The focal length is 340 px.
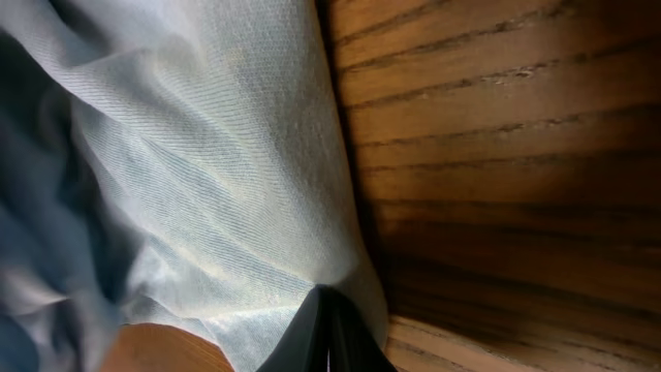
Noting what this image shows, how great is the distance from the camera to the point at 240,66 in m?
0.082

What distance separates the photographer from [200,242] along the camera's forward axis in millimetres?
126

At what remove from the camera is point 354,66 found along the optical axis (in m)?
0.073

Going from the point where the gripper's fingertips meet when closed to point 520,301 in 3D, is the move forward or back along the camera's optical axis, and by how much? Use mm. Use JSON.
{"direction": "back", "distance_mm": 24}

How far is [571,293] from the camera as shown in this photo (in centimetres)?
6.4

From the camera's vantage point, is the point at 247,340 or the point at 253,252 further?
the point at 247,340

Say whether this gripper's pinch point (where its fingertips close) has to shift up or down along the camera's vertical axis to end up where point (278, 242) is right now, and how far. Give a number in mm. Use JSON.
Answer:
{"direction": "up", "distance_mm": 18}

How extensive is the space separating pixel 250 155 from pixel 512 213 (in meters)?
0.064

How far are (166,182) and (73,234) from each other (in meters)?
0.094

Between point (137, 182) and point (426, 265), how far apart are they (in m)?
0.119

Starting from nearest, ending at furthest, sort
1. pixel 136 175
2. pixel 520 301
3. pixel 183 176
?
pixel 520 301 < pixel 183 176 < pixel 136 175

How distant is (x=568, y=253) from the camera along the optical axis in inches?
2.43

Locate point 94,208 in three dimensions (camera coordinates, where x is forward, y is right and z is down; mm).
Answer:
(177, -124, 13)

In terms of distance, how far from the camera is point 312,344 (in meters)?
0.063

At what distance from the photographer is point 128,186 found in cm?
14.3

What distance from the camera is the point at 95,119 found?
144 mm

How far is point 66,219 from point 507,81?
0.208 m

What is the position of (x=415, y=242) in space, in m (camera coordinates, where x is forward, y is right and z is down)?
(0.081, 0.021, 0.014)

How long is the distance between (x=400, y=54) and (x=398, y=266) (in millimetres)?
52

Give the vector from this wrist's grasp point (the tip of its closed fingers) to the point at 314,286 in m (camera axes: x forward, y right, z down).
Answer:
(-0.001, -0.003, -0.006)

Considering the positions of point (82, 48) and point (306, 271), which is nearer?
point (306, 271)

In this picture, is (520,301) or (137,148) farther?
(137,148)

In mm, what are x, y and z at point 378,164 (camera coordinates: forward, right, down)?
(78, 12, -5)

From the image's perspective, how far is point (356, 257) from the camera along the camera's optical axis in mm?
88

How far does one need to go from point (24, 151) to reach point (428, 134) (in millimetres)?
191

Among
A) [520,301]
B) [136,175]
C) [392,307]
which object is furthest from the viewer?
[136,175]

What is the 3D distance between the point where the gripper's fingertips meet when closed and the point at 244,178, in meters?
0.044
